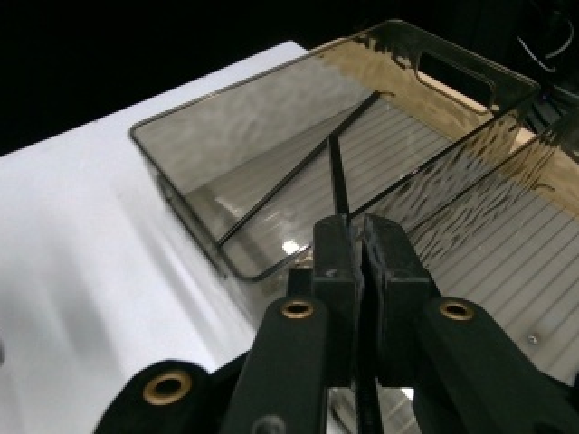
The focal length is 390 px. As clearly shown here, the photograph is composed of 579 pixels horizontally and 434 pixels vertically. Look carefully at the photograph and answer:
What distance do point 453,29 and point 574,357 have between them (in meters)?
1.266

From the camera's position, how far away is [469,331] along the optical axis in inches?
2.42

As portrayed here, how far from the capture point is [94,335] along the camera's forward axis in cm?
26.6

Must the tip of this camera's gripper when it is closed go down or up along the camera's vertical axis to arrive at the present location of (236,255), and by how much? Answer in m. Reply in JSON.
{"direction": "down", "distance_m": 0.022}

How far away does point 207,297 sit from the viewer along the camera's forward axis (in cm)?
27.5

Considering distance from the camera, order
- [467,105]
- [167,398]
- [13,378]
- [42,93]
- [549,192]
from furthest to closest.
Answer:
[42,93] → [467,105] → [549,192] → [13,378] → [167,398]

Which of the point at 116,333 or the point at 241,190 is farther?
the point at 241,190

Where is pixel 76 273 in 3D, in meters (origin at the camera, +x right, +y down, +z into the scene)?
(-0.156, 0.042, 0.298)

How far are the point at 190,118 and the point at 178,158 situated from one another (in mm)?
34

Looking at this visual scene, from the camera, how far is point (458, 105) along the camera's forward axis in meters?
0.348

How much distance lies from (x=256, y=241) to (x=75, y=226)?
0.150m

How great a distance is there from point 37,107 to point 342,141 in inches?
14.07

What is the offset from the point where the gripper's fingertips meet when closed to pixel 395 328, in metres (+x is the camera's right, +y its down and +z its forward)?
(0.004, 0.015, -0.038)

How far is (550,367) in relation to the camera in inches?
8.74

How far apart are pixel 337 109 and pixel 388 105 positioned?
5.3 cm

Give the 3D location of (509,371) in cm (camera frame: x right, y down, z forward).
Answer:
(3.1, 2.2, 5.3)

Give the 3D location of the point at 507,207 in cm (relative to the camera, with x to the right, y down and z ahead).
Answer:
(17.3, -0.8, 30.1)

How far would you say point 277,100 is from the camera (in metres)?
0.337

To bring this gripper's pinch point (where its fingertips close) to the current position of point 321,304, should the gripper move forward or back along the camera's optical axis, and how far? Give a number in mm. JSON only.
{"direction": "back", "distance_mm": 40}

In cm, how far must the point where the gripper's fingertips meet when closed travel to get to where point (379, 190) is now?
22.0

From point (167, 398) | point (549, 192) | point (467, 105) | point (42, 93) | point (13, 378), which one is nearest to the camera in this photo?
point (167, 398)

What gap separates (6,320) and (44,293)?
2.7cm

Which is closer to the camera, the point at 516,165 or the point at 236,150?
the point at 516,165

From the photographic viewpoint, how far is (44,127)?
1.569 feet

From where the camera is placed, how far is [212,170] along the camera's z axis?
339mm

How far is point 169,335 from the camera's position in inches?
10.24

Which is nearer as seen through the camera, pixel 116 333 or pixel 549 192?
pixel 116 333
